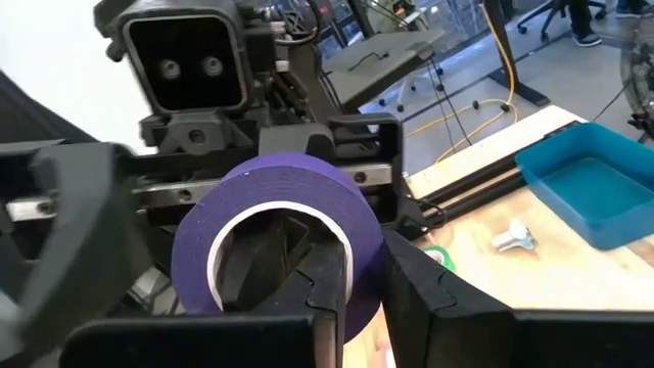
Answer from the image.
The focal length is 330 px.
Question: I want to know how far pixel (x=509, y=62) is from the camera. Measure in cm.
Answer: Roughly 225.0 cm from the viewpoint.

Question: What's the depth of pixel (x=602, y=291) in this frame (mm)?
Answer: 390 mm.

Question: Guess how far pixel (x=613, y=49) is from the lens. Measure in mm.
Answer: Its depth is about 2169 mm.

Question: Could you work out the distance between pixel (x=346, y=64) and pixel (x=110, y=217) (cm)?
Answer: Roughly 122.1 cm in a straight line.

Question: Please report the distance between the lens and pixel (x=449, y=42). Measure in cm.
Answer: It's 330.1 cm away.

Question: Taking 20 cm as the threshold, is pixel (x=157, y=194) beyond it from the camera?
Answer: No.

